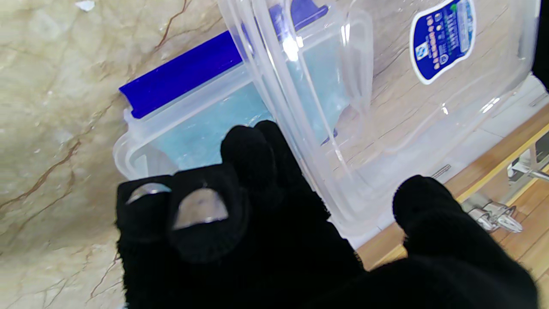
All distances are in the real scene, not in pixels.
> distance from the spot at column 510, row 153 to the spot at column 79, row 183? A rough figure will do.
27in
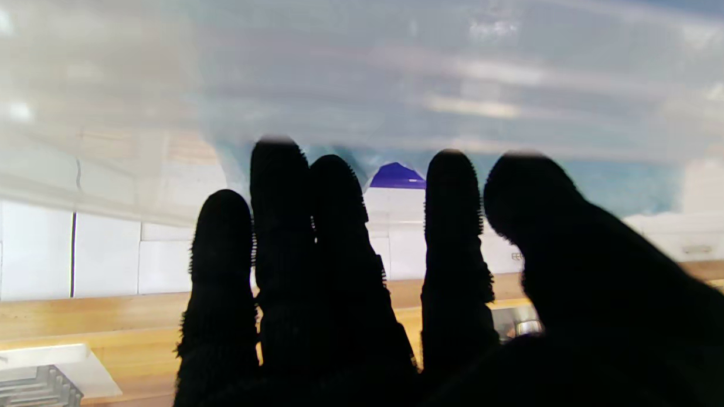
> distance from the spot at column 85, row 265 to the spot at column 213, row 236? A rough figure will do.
11in
